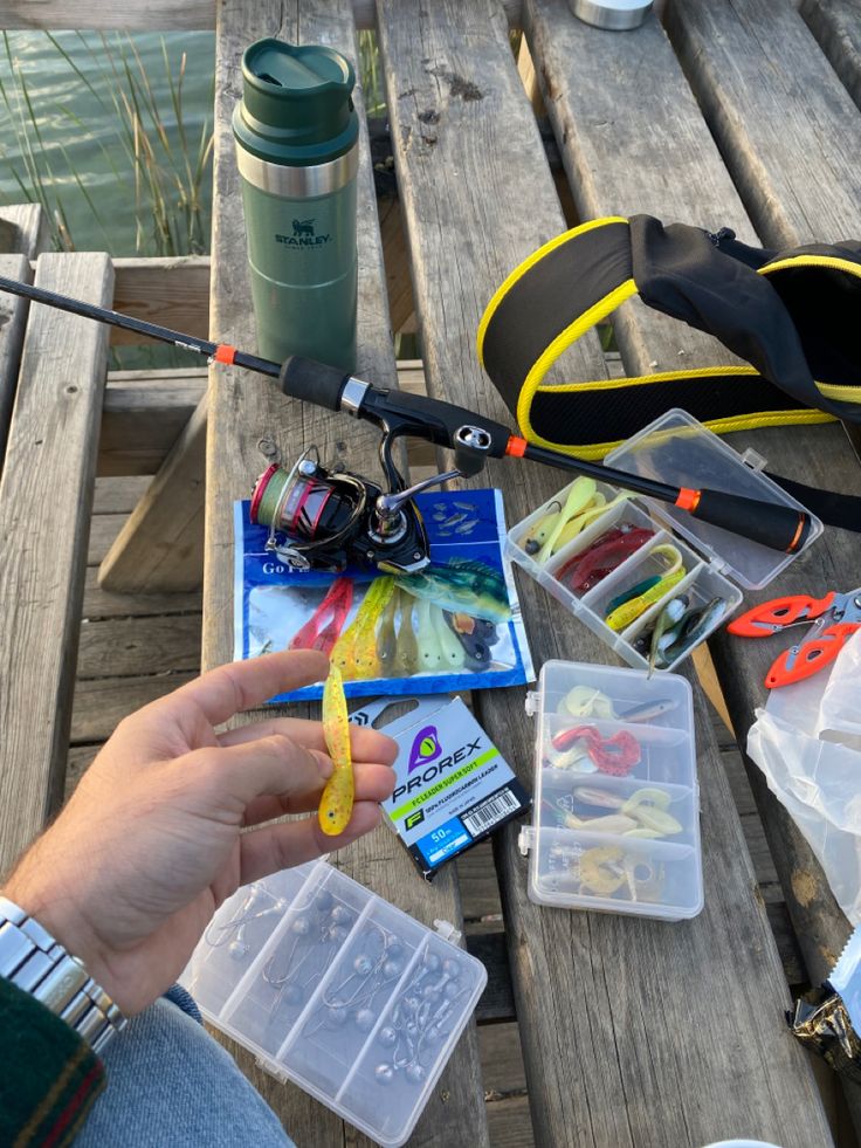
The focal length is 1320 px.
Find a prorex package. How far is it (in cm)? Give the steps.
Location: (446, 779)
Opposite edges: (418, 700), (467, 847)
Span in the image = √((467 - 418)² + (847 - 700)²) = 155 px
True span ≈ 8.4 cm
Depth = focal length · true span / span in the image = 1320 · 8.4 / 155 = 71.5 cm
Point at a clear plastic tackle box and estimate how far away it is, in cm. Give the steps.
Location: (704, 550)
Opposite edges: (559, 599), (763, 466)
Span in the image = √((763 - 559)² + (599 - 466)²) = 244 px
True span ≈ 14.9 cm
Depth = focal length · true span / span in the image = 1320 · 14.9 / 244 = 80.6 cm
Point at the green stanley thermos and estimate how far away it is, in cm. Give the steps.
Location: (301, 199)
Opposite edges: (291, 45), (312, 358)
Span in the image = √((312 - 291)² + (358 - 45)²) = 314 px
True span ≈ 17.4 cm
Depth = focal length · true span / span in the image = 1320 · 17.4 / 314 = 73.1 cm
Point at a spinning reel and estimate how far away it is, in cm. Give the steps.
Location: (342, 514)
Opposite edges: (253, 497), (426, 535)
Span in the image = √((426 - 253)² + (535 - 497)²) = 177 px
True span ≈ 10.1 cm
Depth = focal length · true span / span in the image = 1320 · 10.1 / 177 = 75.3 cm
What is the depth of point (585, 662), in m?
0.753
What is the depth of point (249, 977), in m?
0.662
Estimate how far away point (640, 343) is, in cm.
88.8
